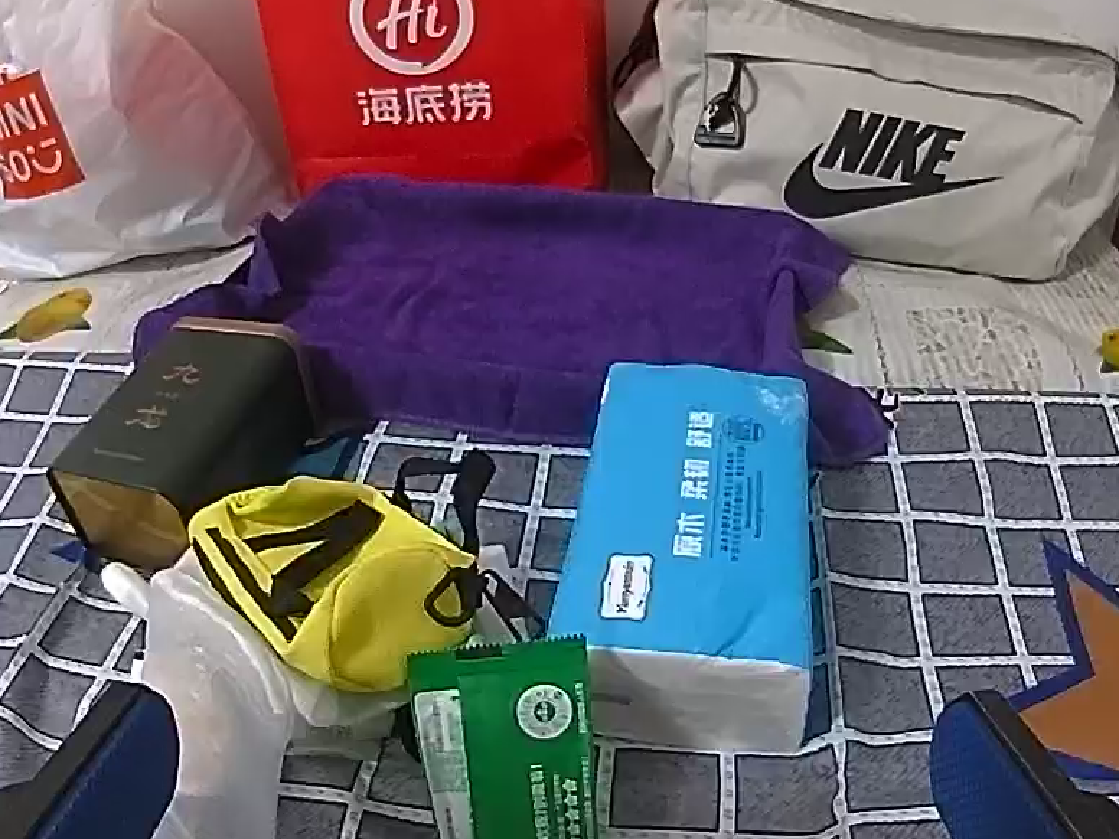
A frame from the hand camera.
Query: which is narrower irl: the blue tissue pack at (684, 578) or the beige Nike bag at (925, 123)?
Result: the blue tissue pack
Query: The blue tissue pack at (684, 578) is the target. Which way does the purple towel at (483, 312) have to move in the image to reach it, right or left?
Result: right
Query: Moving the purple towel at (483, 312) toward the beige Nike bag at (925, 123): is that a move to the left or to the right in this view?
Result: right
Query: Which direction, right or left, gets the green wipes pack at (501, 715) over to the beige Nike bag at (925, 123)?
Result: right
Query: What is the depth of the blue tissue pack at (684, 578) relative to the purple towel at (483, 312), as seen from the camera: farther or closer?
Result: closer
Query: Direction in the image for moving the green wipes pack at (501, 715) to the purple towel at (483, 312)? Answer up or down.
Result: up
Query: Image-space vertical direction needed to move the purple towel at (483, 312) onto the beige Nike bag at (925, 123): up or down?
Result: up
